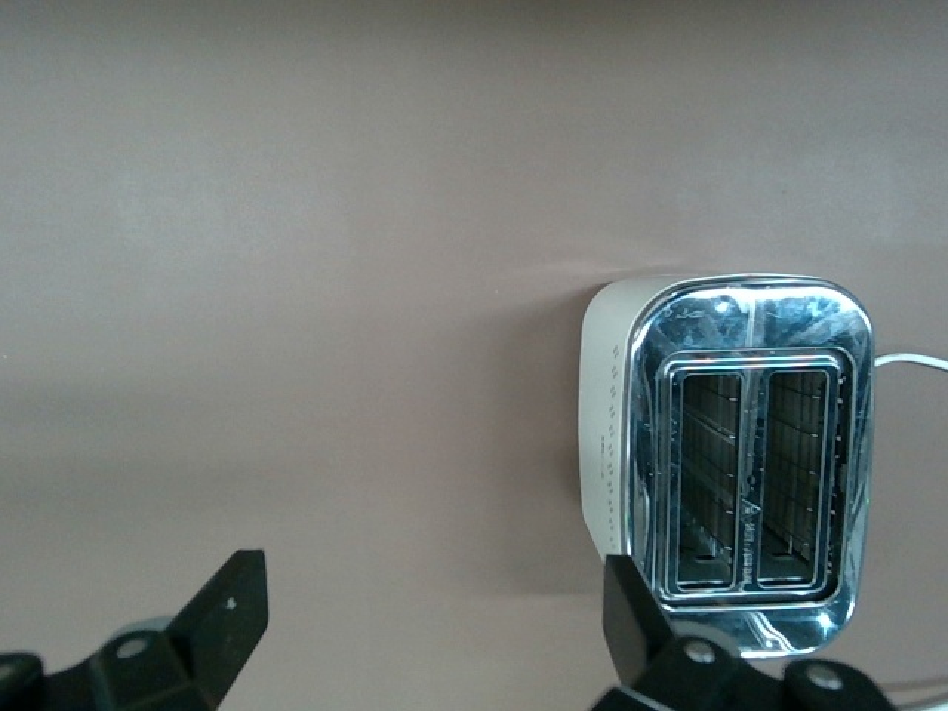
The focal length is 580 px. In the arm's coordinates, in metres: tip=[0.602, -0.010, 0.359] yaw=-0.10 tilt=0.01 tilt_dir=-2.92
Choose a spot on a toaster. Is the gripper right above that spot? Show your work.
Toaster: pixel (747, 459)
Spot straight below the gripper: (464, 377)
Offset right in the image ≈ 0.179 m
Offset up in the image ≈ -0.028 m
Image right, in the arm's axes = (cos(yaw), sin(yaw)) = (cos(-0.10), sin(-0.10)) = (0.995, -0.100)
Image up, in the arm's axes = (-sin(yaw), cos(yaw)) = (0.100, 0.995)
Move = offset right × image right + offset up × image up = 0.179 × (0.995, -0.100) + (-0.028) × (0.100, 0.995) = (0.175, -0.046) m
New position = tip + move = (0.602, -0.010) + (0.175, -0.046) = (0.777, -0.056) m
Length of the move = √(0.175² + (-0.046)²) = 0.181 m
Lined up (within 0.02 m)? 0.181 ≥ 0.02, so no
